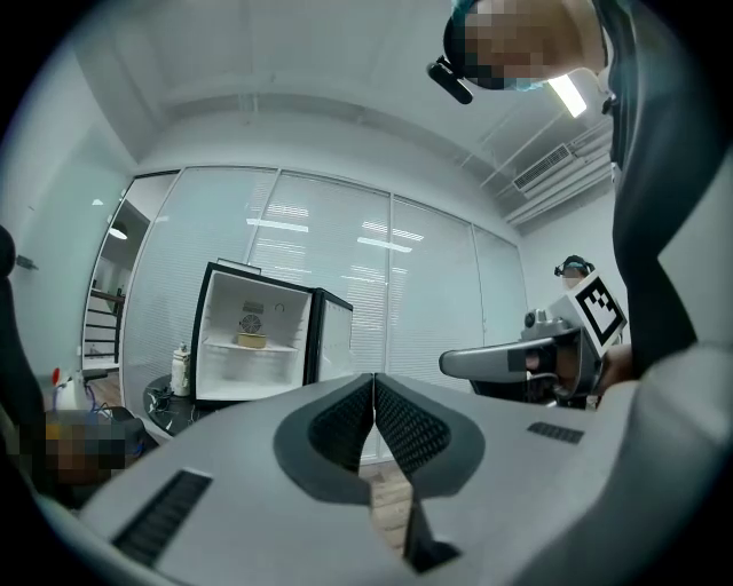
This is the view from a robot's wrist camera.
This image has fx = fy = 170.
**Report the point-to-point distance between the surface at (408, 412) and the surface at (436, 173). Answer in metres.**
2.544 m

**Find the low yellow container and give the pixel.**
(252, 340)

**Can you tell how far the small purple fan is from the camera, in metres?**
not in the image

